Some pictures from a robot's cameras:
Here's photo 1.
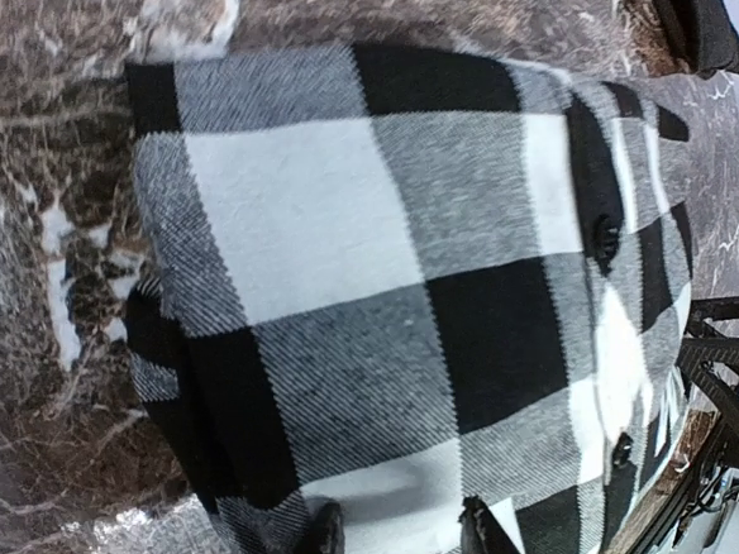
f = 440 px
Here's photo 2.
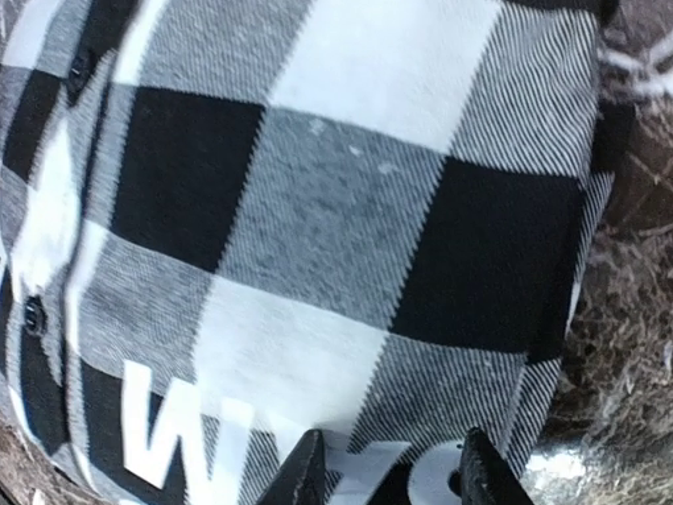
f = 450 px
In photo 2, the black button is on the left.
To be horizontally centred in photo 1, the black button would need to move left.
